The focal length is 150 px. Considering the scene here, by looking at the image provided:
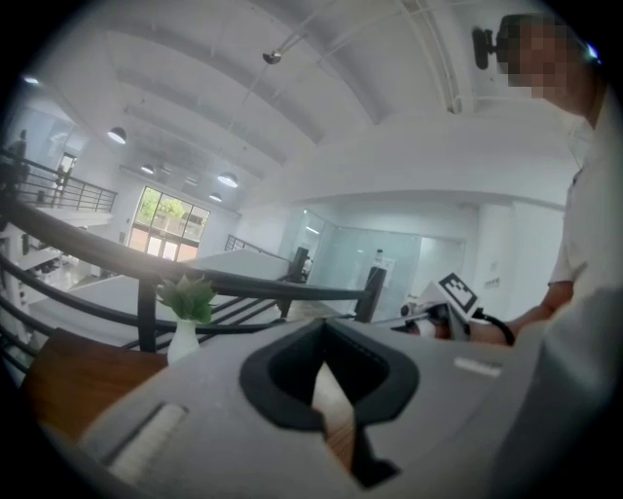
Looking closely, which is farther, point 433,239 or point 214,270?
point 433,239

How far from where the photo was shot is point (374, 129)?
2.02m

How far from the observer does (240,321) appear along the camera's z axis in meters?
1.88

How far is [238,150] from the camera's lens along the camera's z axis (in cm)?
356.1

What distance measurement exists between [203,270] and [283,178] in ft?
12.46

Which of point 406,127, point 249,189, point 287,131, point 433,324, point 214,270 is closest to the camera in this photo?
point 433,324

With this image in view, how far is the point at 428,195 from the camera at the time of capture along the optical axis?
1360 mm

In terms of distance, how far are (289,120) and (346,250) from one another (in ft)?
11.54

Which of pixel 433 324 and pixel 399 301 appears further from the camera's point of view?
pixel 399 301

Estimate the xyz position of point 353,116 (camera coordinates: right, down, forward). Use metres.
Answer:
(0.628, -2.390, 2.098)

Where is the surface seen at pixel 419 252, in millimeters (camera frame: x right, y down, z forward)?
(2271, 99, 2977)

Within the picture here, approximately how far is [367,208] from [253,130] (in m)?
3.68

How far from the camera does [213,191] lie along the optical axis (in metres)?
5.16

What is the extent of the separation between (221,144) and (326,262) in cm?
484.1

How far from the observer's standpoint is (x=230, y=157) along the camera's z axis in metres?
3.93

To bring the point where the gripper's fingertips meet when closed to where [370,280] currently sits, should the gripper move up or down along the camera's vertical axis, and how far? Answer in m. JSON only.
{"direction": "down", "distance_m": 0.297}

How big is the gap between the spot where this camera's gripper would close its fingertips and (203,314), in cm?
36.0

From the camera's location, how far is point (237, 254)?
1859 mm

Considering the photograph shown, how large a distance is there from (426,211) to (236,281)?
12.713 feet

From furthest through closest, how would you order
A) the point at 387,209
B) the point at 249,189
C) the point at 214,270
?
the point at 249,189 → the point at 387,209 → the point at 214,270

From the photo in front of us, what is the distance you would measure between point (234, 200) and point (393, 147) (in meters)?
6.30

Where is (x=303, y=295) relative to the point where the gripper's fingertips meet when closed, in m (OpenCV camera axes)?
(-0.093, 0.202, 0.660)

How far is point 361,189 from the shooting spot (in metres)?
1.88

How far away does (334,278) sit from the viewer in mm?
4208

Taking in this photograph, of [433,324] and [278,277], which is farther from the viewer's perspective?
[278,277]

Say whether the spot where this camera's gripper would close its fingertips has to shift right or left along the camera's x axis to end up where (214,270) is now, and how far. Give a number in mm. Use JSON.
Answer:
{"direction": "left", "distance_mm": 393}

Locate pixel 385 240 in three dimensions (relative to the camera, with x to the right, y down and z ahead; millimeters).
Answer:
(1691, -211, 3533)
